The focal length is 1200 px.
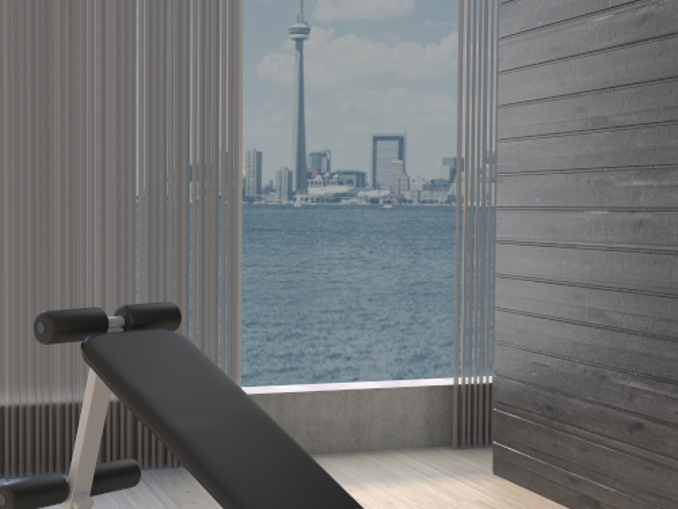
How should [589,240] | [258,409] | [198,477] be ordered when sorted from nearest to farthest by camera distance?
[198,477] → [258,409] → [589,240]

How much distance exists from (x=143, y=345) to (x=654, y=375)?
5.10 feet

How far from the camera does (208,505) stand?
4.05m

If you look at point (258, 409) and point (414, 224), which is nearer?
point (258, 409)

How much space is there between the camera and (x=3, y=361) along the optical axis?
174 inches

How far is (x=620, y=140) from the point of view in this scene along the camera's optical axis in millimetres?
3762

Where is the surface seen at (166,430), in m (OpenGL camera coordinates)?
(-0.39, -0.40, -2.73)

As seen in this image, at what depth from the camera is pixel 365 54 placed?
33968mm

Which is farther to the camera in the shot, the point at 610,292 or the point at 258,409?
the point at 610,292

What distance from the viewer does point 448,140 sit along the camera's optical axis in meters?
33.7

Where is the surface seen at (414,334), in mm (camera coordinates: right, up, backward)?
(2127, -2264, -34014)

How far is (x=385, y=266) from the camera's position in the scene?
34.1 m

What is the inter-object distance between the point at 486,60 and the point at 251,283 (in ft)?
98.3

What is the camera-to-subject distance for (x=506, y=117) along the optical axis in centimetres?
446

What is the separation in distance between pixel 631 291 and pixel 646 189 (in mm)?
321

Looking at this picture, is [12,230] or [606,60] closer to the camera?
[606,60]

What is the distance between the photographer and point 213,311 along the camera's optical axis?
4.65 meters

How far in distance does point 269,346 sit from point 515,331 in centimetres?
3055

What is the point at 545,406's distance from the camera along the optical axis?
4.20 metres

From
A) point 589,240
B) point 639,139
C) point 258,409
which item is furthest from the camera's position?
point 589,240

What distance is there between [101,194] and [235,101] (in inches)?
24.9

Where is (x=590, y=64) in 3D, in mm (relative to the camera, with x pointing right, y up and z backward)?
(818, 618, -3923)

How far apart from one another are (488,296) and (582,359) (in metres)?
1.11
